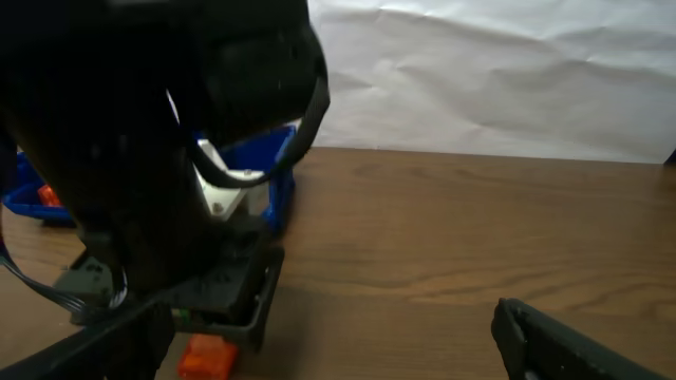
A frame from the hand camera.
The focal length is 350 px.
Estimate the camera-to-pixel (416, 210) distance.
~44.8 cm
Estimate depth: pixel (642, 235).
~41.3 cm
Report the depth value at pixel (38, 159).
~12.2 cm
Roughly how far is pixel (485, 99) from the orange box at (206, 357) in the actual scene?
~52.2 cm
